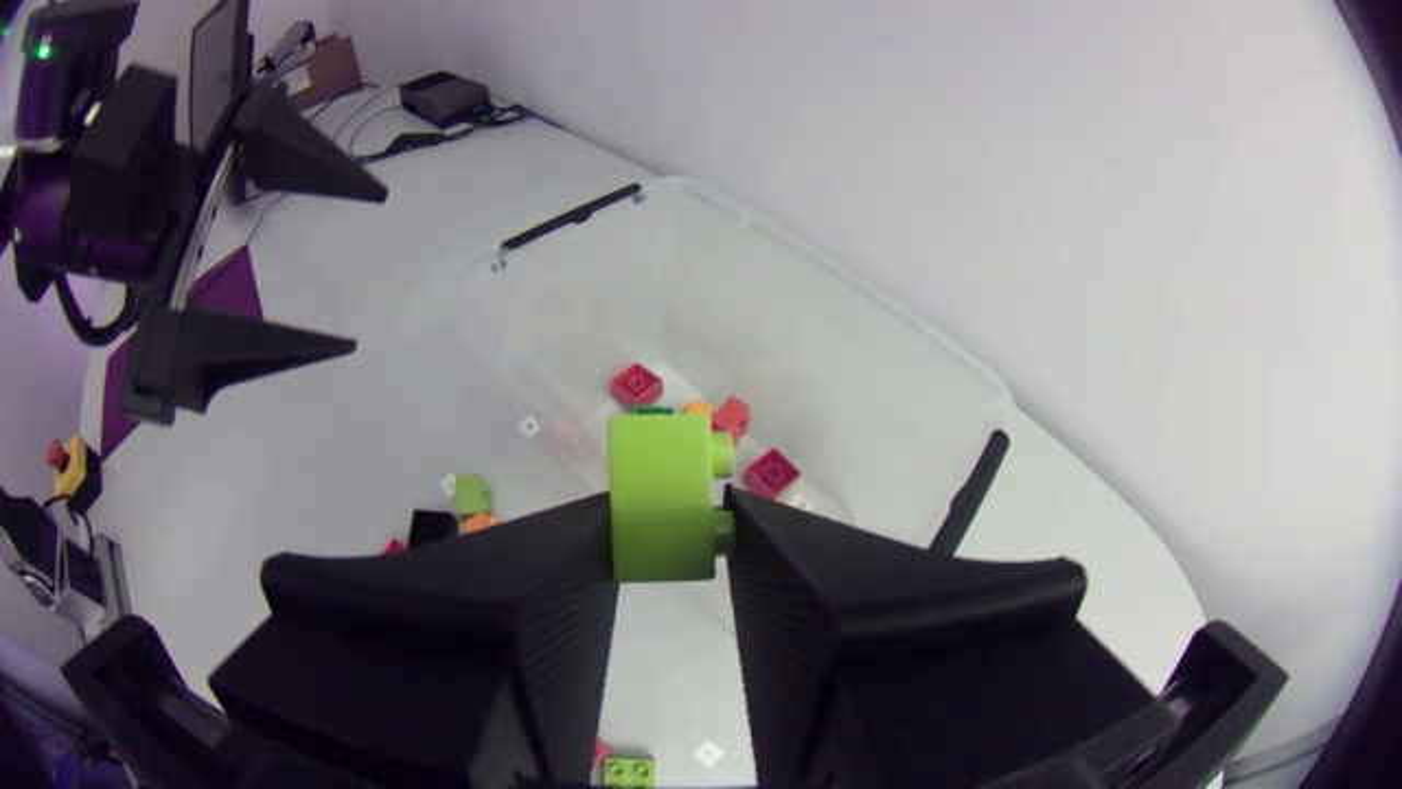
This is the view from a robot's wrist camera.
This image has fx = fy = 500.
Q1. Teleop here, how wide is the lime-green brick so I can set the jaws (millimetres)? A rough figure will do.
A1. about 20 mm

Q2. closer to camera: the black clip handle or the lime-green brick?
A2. the lime-green brick

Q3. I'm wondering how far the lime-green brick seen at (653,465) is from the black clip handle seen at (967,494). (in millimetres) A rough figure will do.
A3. about 170 mm

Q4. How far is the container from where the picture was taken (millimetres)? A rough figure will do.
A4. about 283 mm

